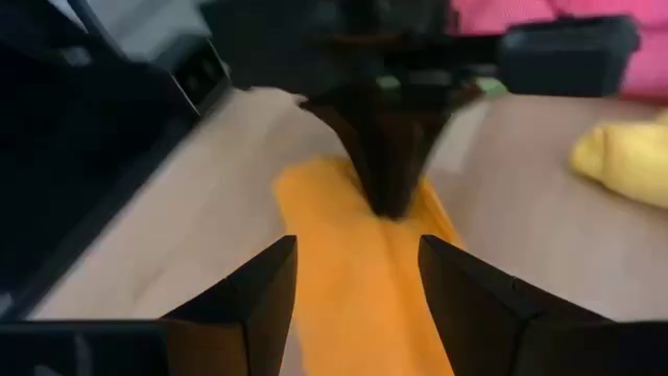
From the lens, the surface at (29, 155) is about 272 mm away.
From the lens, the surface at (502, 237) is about 193 mm away.
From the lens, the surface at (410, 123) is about 156 mm away.
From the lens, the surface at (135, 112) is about 284 mm away.
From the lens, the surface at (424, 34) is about 140 mm away.
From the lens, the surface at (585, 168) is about 200 mm away.
